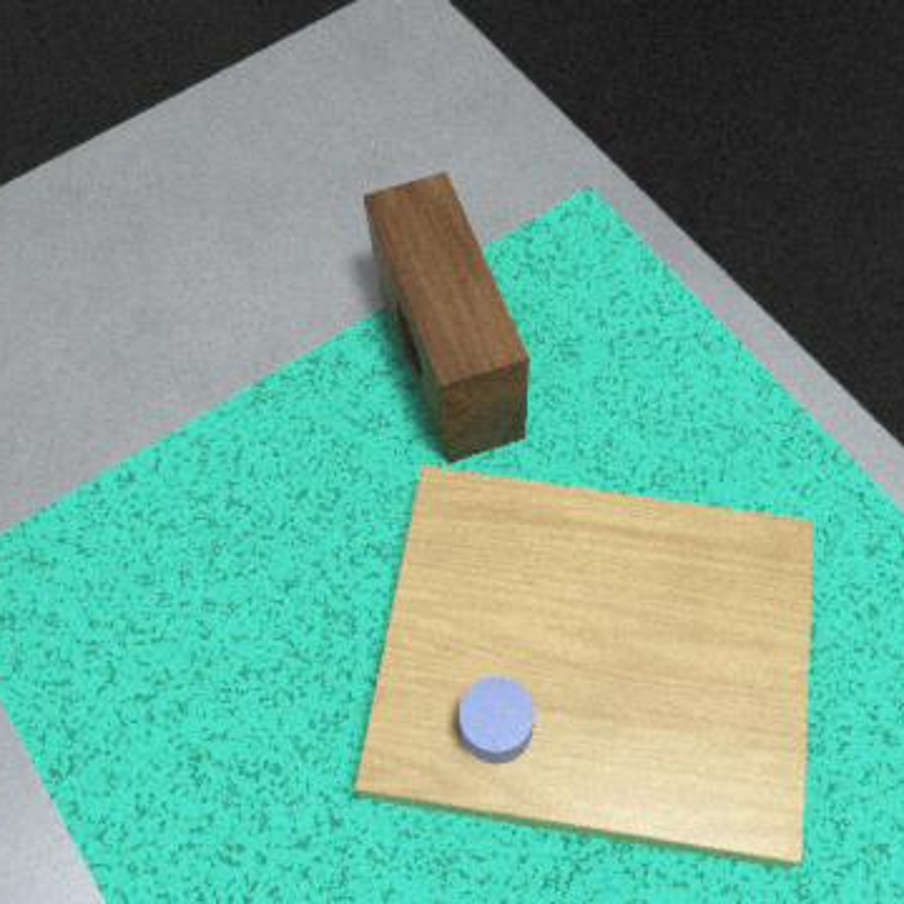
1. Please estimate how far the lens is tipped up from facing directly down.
26°.
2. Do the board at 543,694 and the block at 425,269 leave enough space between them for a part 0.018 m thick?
No.
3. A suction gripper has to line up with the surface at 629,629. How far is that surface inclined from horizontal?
0°.
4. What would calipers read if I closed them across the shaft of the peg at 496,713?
0.025 m.
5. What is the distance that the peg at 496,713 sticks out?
0.022 m.
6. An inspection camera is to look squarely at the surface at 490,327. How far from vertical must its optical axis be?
0°.
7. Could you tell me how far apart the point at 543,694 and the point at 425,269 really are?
0.162 m.
